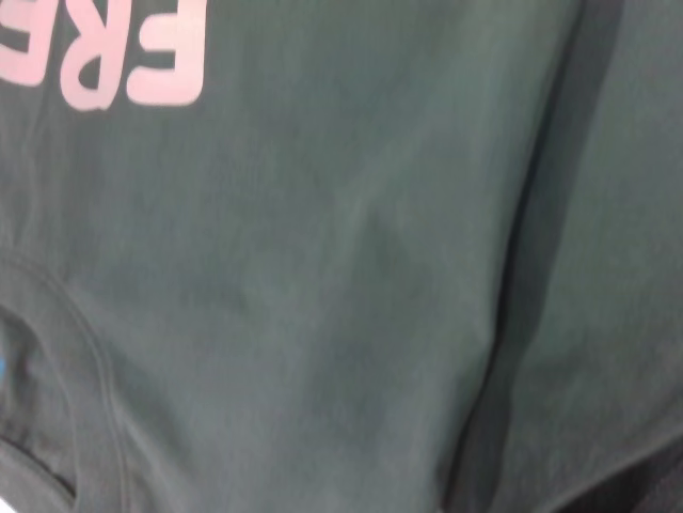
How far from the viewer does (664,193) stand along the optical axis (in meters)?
0.176

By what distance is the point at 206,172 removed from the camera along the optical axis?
23.6cm

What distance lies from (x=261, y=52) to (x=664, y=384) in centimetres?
16.5

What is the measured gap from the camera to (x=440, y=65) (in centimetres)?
19.9

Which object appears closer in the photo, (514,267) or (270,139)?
(514,267)

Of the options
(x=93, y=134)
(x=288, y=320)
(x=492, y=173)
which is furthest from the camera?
(x=93, y=134)

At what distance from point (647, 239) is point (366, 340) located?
0.282ft

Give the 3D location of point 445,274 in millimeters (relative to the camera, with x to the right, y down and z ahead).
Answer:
(29, 4, 191)

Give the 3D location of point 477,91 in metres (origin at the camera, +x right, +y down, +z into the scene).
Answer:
(0.037, -0.048, 0.186)

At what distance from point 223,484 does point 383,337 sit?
0.268 ft

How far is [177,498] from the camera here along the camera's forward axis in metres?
0.237

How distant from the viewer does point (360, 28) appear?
21.2 centimetres

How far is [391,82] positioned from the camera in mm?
206

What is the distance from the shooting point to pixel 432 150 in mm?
196

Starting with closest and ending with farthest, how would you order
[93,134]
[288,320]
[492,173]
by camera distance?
[492,173] → [288,320] → [93,134]

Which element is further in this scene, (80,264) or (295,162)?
(80,264)

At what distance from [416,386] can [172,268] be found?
104mm

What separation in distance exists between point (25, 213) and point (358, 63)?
0.157m

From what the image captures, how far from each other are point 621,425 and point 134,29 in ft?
0.715

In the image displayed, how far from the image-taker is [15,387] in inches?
10.70

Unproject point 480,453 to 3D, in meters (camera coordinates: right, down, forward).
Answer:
(0.040, 0.058, 0.195)

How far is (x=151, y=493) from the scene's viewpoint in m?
0.243

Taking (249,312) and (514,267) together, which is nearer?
(514,267)
